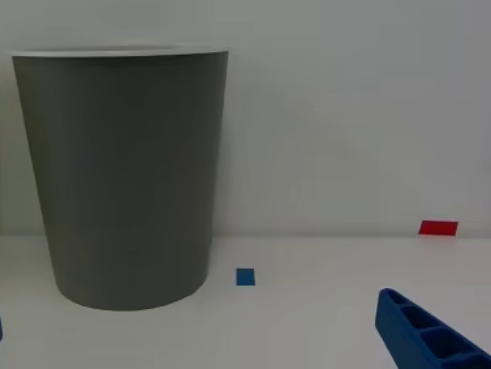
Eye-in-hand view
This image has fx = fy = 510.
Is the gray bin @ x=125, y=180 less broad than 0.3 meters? Yes.
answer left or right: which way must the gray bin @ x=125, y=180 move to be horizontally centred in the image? Right.
